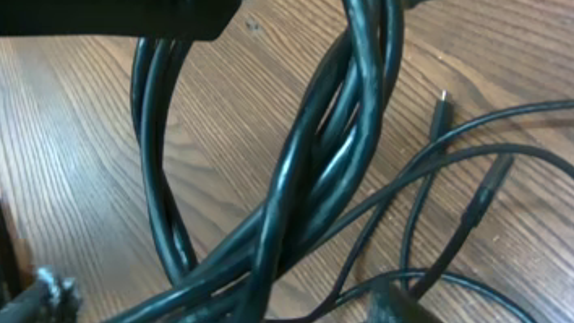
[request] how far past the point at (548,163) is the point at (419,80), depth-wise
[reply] Roughly 5.4 cm
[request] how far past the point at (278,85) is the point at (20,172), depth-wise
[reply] Roughly 13.1 cm
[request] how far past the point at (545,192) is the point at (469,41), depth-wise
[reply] Roughly 5.1 cm
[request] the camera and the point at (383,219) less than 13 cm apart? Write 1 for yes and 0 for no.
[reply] 0
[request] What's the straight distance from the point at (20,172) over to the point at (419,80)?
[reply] Roughly 41.2 cm
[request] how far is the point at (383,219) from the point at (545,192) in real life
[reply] Roughly 8.4 cm
